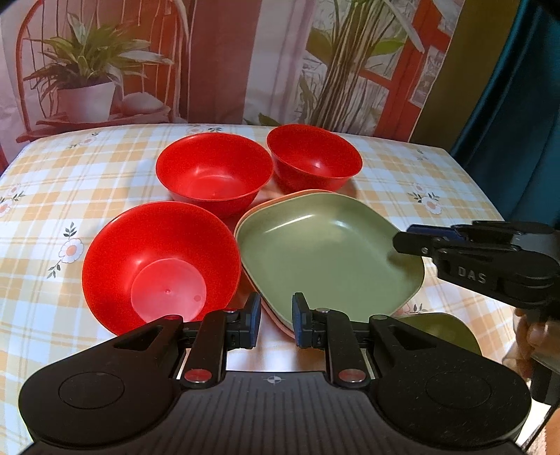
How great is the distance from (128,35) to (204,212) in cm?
40.4

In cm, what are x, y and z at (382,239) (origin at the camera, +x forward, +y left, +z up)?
(22.7, -9.9, -0.3)

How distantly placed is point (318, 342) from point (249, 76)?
0.478 metres

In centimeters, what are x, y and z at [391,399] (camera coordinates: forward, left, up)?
(4.7, -2.7, -3.7)

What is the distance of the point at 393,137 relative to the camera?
0.540 meters

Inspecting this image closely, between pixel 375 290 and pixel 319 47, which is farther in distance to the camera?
pixel 319 47

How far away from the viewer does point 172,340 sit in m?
0.077

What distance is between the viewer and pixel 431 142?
0.599 metres

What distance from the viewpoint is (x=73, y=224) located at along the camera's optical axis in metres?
0.229

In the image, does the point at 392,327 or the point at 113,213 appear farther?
the point at 113,213

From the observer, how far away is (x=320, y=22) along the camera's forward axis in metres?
0.344

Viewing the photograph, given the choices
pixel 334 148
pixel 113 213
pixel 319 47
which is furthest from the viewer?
pixel 319 47

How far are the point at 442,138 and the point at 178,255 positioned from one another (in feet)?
2.472

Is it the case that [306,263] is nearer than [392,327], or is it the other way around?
[392,327]

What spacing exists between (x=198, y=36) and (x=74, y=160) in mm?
292

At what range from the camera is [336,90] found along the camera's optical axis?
17.98 inches

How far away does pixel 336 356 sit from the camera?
68 millimetres

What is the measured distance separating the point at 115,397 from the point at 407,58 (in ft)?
2.025

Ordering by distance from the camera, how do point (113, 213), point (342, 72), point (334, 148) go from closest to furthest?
point (113, 213) < point (334, 148) < point (342, 72)

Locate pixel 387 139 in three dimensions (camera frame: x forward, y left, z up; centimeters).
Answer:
(50.4, -24.4, 21.0)

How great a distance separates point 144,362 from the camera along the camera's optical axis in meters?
0.061

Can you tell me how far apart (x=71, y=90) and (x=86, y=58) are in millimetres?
80

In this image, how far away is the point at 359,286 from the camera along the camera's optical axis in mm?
201
